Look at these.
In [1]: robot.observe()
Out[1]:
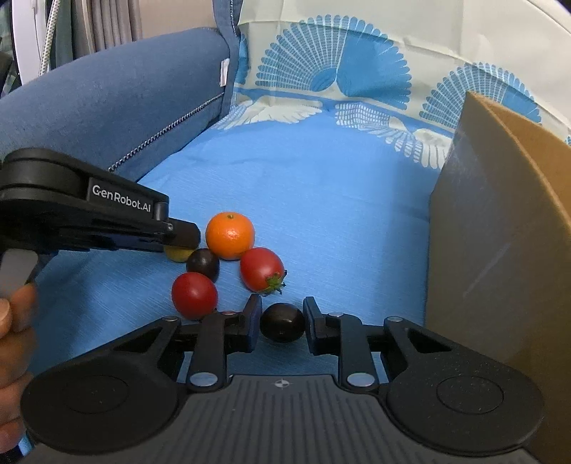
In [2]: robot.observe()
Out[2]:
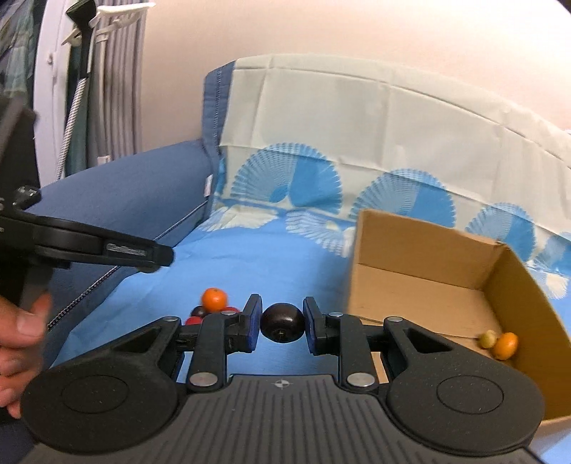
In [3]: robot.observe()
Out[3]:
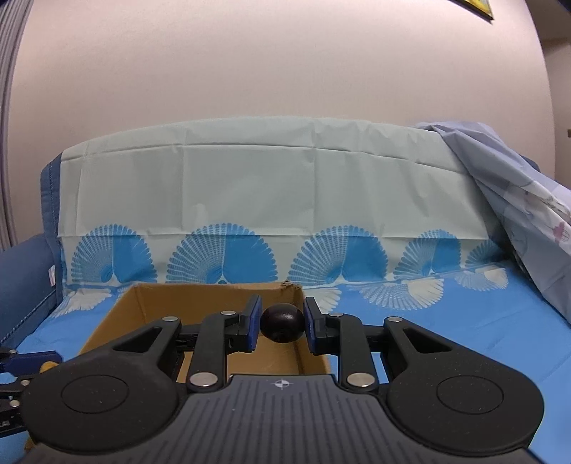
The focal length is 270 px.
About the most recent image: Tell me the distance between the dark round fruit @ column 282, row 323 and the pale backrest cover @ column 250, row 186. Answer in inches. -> 21.2
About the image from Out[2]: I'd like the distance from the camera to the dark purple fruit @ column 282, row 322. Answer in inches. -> 4.9
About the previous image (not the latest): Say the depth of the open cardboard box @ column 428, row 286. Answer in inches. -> 16.1
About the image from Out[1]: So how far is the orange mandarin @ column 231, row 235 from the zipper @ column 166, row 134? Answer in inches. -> 8.9
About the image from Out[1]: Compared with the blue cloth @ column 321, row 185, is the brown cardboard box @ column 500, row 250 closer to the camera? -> yes
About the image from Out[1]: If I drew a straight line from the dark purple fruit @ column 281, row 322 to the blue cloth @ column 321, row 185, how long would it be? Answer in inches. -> 7.3
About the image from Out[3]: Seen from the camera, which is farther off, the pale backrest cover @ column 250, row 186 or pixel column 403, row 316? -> pale backrest cover @ column 250, row 186
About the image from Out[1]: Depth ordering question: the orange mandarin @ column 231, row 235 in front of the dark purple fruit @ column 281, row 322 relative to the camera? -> no
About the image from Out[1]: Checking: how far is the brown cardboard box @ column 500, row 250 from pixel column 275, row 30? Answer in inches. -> 18.6
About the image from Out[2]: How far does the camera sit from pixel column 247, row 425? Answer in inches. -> 1.7
